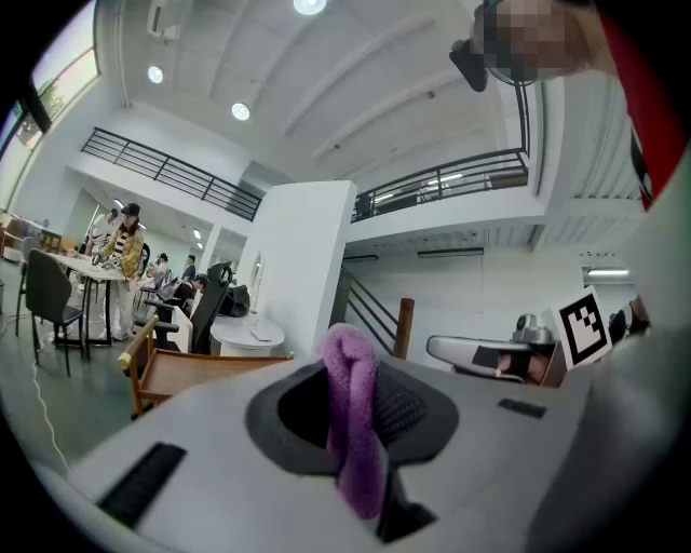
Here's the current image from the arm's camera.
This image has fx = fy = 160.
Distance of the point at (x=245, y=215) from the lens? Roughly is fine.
3.7 m
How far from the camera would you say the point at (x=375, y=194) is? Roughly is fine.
3.1 m
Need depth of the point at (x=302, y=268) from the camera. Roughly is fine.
1.3 m
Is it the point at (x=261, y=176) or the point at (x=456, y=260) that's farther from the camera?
the point at (x=261, y=176)
